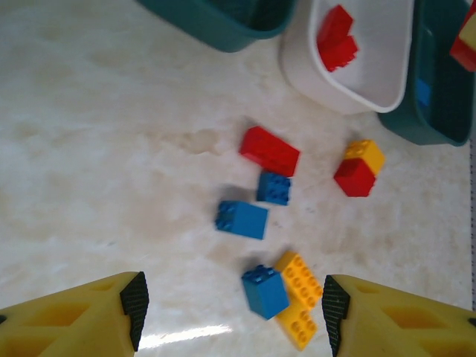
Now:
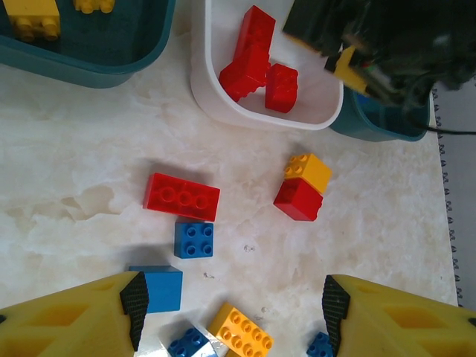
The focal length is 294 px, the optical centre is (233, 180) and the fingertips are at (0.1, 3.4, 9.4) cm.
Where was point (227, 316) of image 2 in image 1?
[292, 259]
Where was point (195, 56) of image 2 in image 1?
[291, 34]
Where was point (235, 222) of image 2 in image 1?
[302, 186]
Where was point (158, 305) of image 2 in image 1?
[246, 230]
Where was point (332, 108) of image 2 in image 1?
[395, 92]
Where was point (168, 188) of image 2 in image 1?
[262, 141]
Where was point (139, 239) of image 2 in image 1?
[232, 180]
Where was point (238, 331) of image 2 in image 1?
[299, 274]
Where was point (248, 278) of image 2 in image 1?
[307, 236]
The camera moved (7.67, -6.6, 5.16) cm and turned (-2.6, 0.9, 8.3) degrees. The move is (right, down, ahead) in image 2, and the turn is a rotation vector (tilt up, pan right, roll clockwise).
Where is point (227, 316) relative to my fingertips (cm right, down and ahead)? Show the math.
In image 1: (292, 259)
Lens distortion: small
Corrected for the turn = (292, 259) rotated by (2.6, -0.9, -8.3) degrees = (296, 236)
Disparity in y = 236 - 316 = -80 px
Pixels from centre = 236 - 180 = 56 px
Depth = (focal length * move down - pixels from centre * move ahead) / disparity = (294 * (-6.6) - 56 * 5.16) / (-80) = (-1940.4 - 288.96) / (-80) = -2229.36 / (-80) = 27.9 cm
Right of the camera = (x - centre x) * depth / focal length = (227 - 233) * 27.9 / 294 = -0.6 cm
Down from the camera = (y - centre y) * depth / focal length = (316 - 180) * 27.9 / 294 = 12.9 cm
From the fingertips = (right, down, depth) - fingertips = (-0.6, 12.9, 27.9) - (0.1, 3.4, 9.4) = (-0.7, 9.5, 18.5) cm
If I closed now, would that point be between the fingertips? no
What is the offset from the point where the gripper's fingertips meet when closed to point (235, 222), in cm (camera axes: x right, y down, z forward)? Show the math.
In image 1: (302, 186)
Lens distortion: small
Corrected for the turn = (302, 186) rotated by (2.6, -0.9, -8.3) degrees = (296, 163)
Disparity in x = 296 - 235 = 61 px
Pixels from centre = 296 - 233 = 63 px
Depth = (focal length * move right - pixels from centre * move ahead) / disparity = (294 * 7.67 - 63 * 5.16) / 61 = (2254.98 - 325.08) / 61 = 1929.9 / 61 = 31.6 cm
Right of the camera = (x - centre x) * depth / focal length = (235 - 233) * 31.6 / 294 = 0.2 cm
Down from the camera = (y - centre y) * depth / focal length = (222 - 180) * 31.6 / 294 = 4.5 cm
From the fingertips = (right, down, depth) - fingertips = (0.2, 4.5, 31.6) - (0.1, 3.4, 9.4) = (0.1, 1.1, 22.2) cm
If I closed now, would that point be between the fingertips? no
